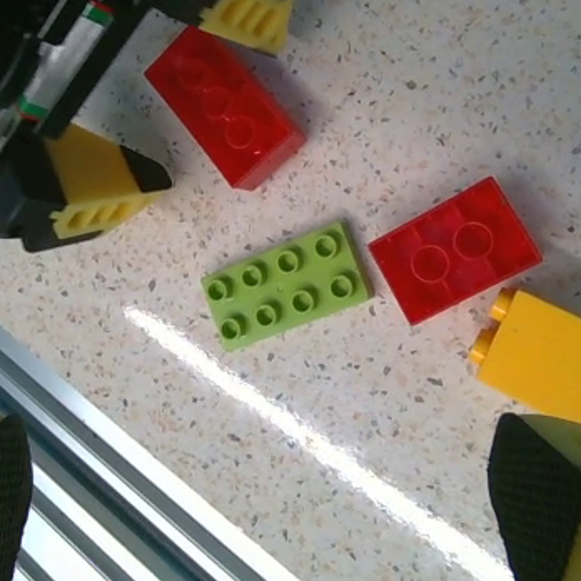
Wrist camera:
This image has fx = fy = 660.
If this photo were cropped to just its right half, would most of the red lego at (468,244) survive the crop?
yes
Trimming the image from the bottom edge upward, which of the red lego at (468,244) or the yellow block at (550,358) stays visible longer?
the red lego
